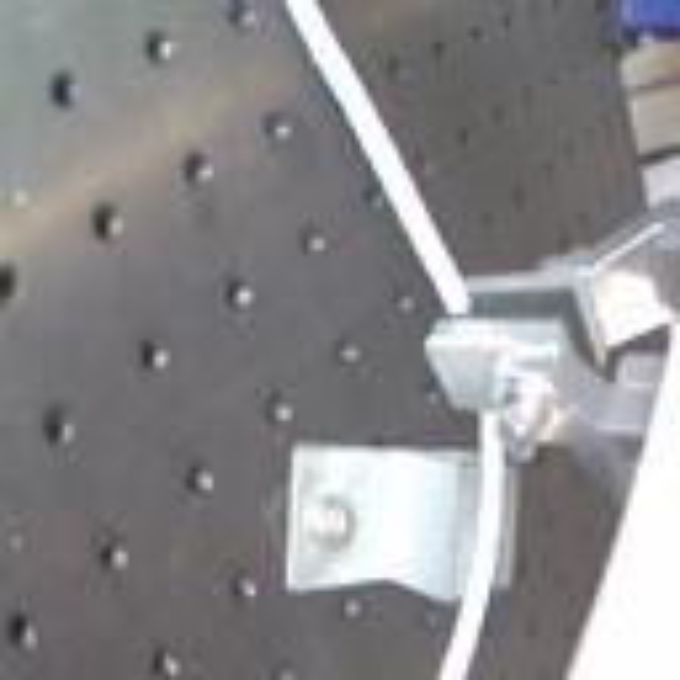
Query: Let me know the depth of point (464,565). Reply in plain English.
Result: That's 0.143 metres.
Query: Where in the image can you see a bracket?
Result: (390,517)
